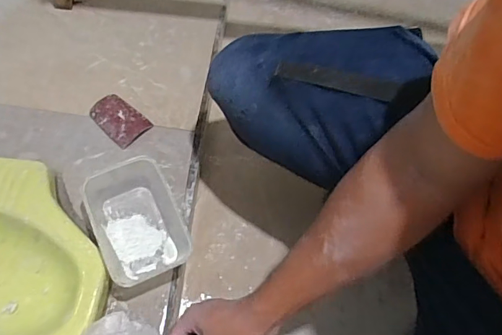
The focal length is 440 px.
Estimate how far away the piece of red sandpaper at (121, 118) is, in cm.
76.3
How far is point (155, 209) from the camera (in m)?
0.622
